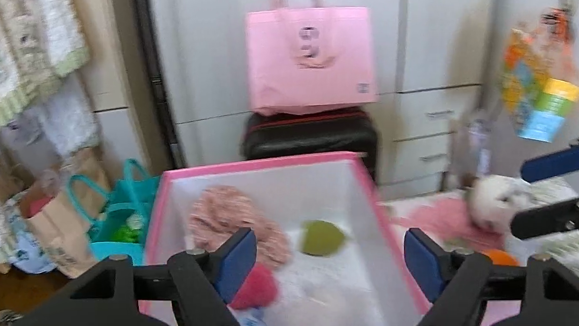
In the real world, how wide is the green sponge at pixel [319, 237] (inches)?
2.1 inches.

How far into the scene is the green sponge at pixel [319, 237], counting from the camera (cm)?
39.7 centimeters.

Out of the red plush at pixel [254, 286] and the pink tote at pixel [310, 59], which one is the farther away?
The pink tote.

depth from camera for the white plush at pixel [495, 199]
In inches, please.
15.3 inches.

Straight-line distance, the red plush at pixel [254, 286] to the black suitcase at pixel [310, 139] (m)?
0.584 meters.

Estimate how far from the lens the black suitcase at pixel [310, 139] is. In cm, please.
87.0 centimeters.

